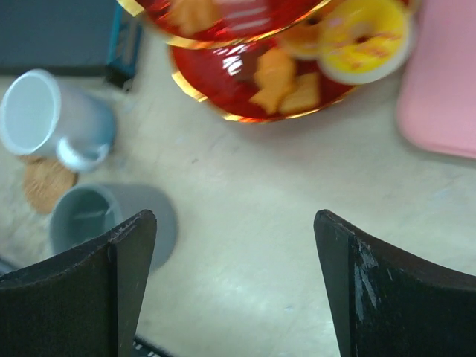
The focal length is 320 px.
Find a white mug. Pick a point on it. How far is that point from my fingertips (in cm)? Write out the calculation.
Where the fingertips would meet: pixel (234, 216), depth ~ 15.0 cm
White mug: pixel (55, 122), depth ~ 31.4 cm
Forward = object depth - fingertip depth = 31.4 - 15.0 = 16.4 cm
Right of the fingertips ~ -17.8 cm
Down from the fingertips ~ -7.5 cm
Total distance = sqrt(forward**2 + right**2 + down**2) = sqrt(16.4**2 + (-17.8)**2 + (-7.5)**2) = 25.3 cm
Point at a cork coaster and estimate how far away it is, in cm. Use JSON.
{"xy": [49, 178], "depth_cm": 43.3}
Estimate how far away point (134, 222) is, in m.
0.12
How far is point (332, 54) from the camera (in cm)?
24.7
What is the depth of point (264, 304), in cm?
31.2
